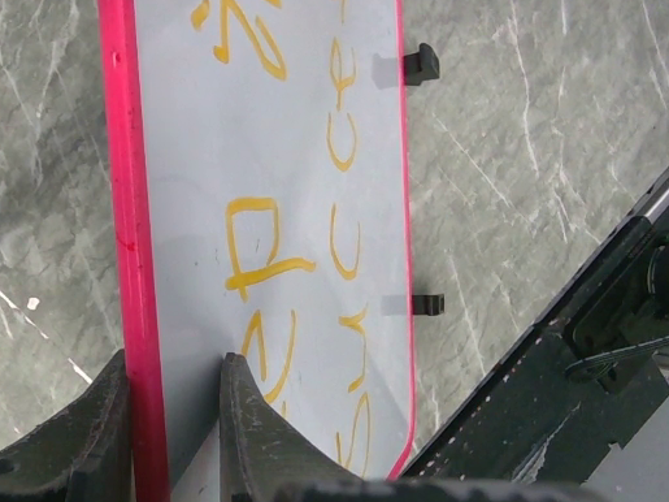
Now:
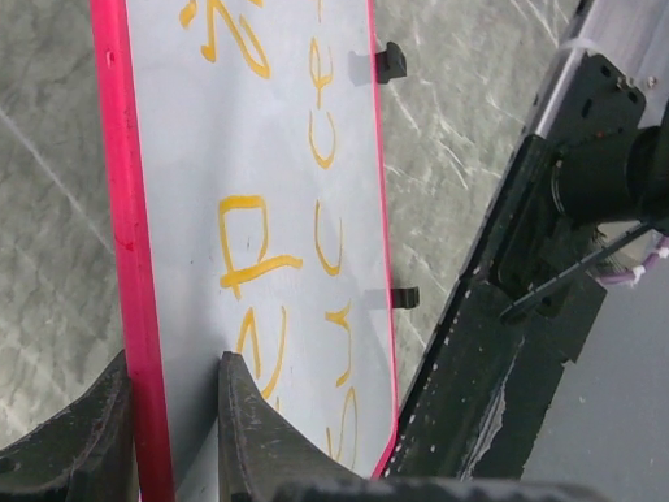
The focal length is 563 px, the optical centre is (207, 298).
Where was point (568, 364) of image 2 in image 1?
[614, 447]
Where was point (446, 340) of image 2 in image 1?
[505, 377]
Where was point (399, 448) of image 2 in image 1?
[429, 464]
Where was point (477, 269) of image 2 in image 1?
[553, 321]
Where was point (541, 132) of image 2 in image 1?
[650, 215]
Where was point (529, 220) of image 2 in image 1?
[617, 291]
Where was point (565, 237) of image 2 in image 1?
[649, 319]
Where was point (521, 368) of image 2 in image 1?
[569, 432]
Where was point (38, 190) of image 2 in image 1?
hidden
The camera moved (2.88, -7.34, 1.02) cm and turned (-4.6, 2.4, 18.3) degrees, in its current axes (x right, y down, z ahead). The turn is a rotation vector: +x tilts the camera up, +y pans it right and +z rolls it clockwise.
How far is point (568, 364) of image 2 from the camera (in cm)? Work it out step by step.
Match in image 1: (614, 447)
Lens distortion: small
With the camera's turn undone = (614, 447) rotated by (4.6, -2.4, -18.3) degrees = (594, 271)
Parallax in y = 271 - 364 = -93 px
Pixels from centre = 271 - 298 = -27 px
Depth = (focal length × move down - pixels from centre × move ahead) / parallax = (563 × (-7.34) - (-27) × 1.02) / (-93) = (-4132.42 - (-27.54)) / (-93) = -4104.88 / (-93) = 44.1 cm
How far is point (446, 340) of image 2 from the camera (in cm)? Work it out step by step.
Match in image 1: (505, 377)
Lens distortion: small
With the camera's turn undone = (505, 377) rotated by (4.6, -2.4, -18.3) degrees = (478, 240)
Parallax in y = 240 - 340 = -100 px
Pixels from centre = 240 - 298 = -58 px
Depth = (focal length × move down - pixels from centre × move ahead) / parallax = (563 × (-7.34) - (-58) × 1.02) / (-100) = (-4132.42 - (-59.16)) / (-100) = -4073.26 / (-100) = 40.7 cm
